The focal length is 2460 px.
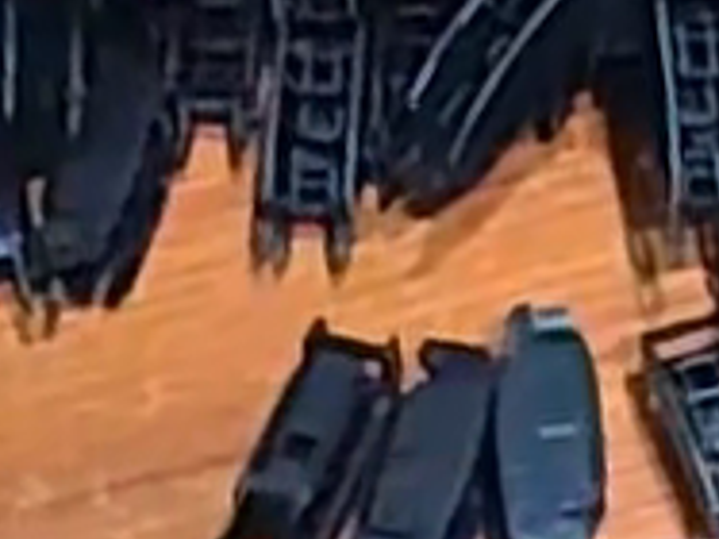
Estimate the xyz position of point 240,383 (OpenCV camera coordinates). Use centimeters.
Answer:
(-2.1, 2.0, 43.9)

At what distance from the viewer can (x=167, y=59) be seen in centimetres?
45.9

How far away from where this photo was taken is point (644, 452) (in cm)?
41.9

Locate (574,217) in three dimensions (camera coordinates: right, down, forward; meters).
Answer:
(0.039, -0.010, 0.449)

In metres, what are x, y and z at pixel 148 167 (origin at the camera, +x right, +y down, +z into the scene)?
(-0.038, -0.018, 0.451)

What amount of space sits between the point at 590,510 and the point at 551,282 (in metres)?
0.05

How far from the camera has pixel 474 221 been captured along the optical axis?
0.45 meters

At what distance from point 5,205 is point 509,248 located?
89 mm

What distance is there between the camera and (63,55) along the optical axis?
17.78 inches

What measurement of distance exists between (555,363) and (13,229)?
100 mm

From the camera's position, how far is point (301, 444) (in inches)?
16.24

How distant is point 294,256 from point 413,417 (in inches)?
2.01

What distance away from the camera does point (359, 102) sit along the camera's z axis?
45.1 centimetres

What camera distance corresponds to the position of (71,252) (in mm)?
439

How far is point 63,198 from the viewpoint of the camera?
44.3 centimetres

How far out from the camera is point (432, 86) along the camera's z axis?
0.43m
